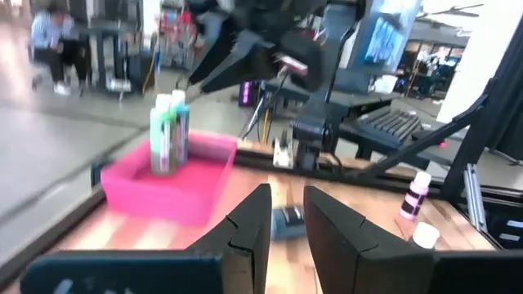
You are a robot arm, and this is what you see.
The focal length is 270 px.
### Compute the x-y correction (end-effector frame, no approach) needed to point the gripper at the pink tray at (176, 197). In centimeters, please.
14.5 to the left and 15.3 down

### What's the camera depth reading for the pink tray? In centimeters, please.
40.7

